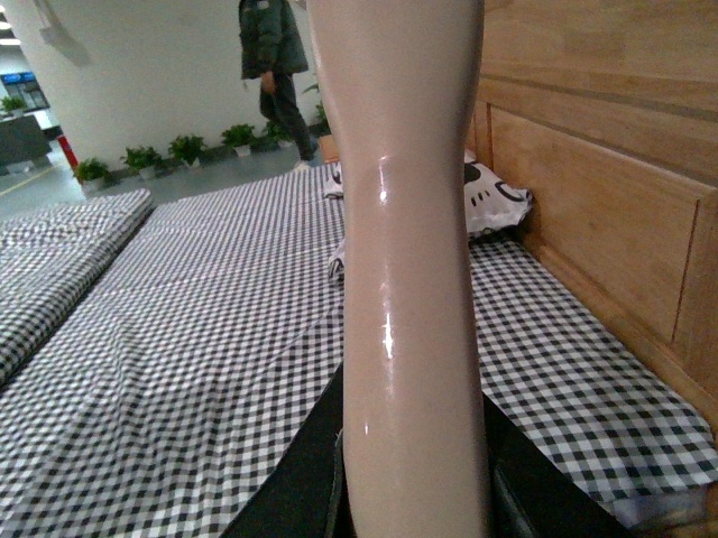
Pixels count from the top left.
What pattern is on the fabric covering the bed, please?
Black and white checks
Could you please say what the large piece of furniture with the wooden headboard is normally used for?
It is normally used for sleeping or resting.
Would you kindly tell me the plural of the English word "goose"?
Geese
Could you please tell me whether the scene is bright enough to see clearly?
Yes, the scene is well lit and easy to see.
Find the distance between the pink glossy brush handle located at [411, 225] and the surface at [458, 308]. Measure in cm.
Best guess: 1.7 cm.
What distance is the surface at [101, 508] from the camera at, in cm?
I'd say 53.8 cm.
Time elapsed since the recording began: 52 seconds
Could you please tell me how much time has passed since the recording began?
52 seconds
